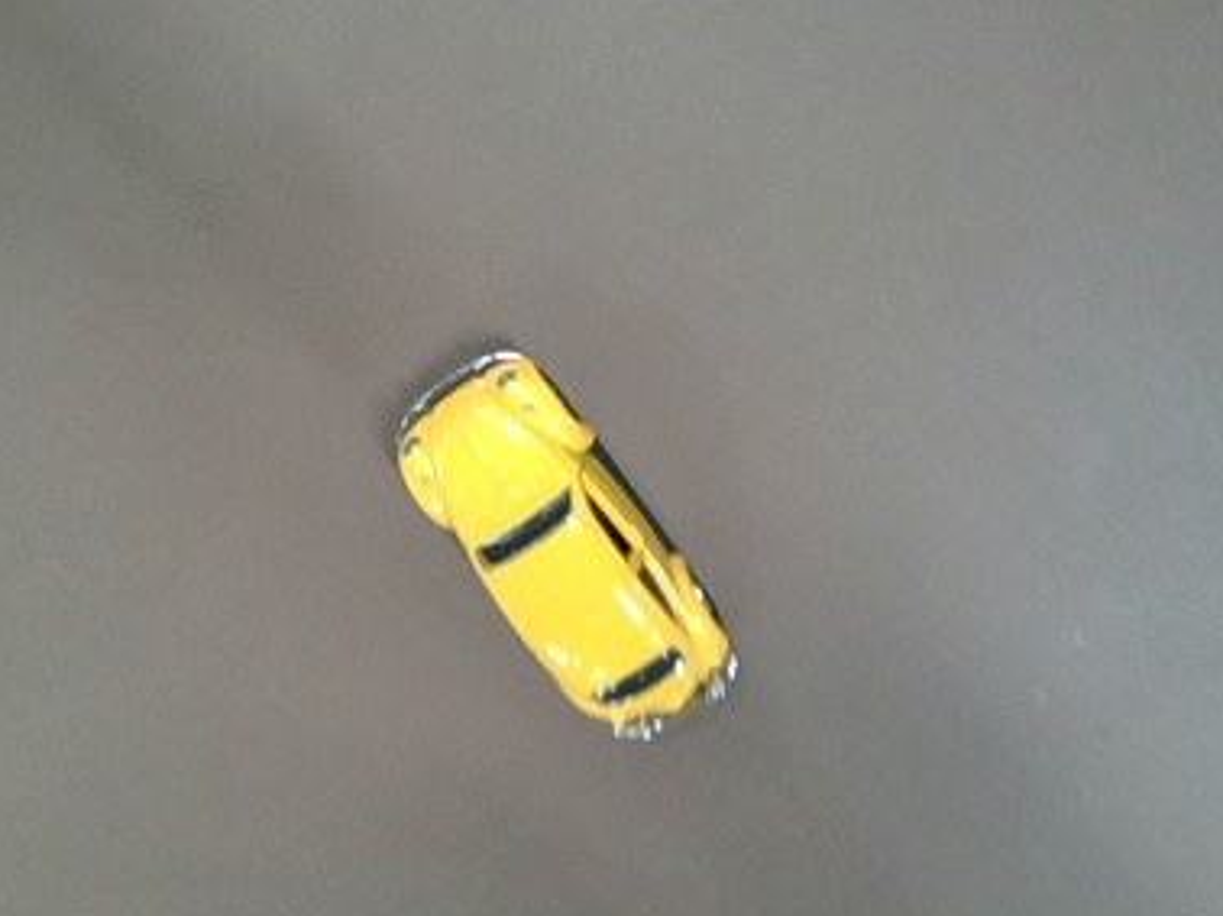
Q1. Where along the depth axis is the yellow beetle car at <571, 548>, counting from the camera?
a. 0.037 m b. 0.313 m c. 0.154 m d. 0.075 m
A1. b

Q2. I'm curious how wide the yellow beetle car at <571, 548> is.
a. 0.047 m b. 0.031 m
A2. a

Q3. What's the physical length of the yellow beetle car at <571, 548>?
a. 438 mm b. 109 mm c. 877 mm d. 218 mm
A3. b

